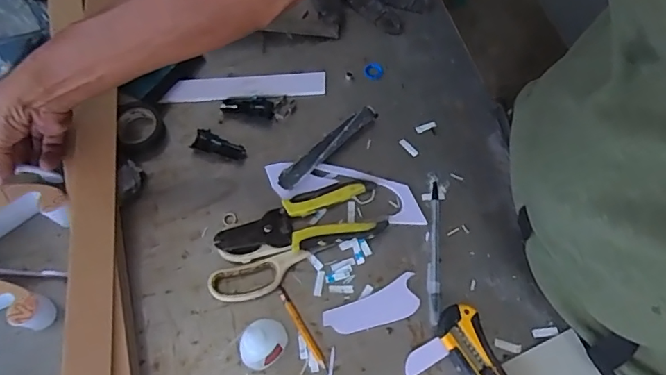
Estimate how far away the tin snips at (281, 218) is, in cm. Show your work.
Edge pixels: (228, 253), (369, 183)
Real span across the line of sight ~ 16.6 cm
Span in the image = sqrt((369 - 228)**2 + (253 - 183)**2) = 157 px
Focal length ~ 490 px
Depth = focal length * real span / span in the image = 490 * 16.6 / 157 = 51.8 cm
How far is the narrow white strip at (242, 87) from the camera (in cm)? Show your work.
Edge pixels: (168, 91), (326, 83)
Real span across the line of sight ~ 19.5 cm
Span in the image = sqrt((326 - 168)**2 + (91 - 83)**2) = 158 px
Depth = focal length * real span / span in the image = 490 * 19.5 / 158 = 60.5 cm
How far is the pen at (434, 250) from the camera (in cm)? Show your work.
Edge pixels: (434, 174), (433, 327)
Real span across the line of sight ~ 15.9 cm
Span in the image = sqrt((434 - 433)**2 + (327 - 174)**2) = 153 px
Depth = focal length * real span / span in the image = 490 * 15.9 / 153 = 50.9 cm
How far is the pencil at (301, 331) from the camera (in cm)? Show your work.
Edge pixels: (279, 287), (326, 368)
Real span across the line of sight ~ 9.0 cm
Span in the image = sqrt((326 - 279)**2 + (368 - 287)**2) = 94 px
Depth = focal length * real span / span in the image = 490 * 9.0 / 94 = 46.9 cm
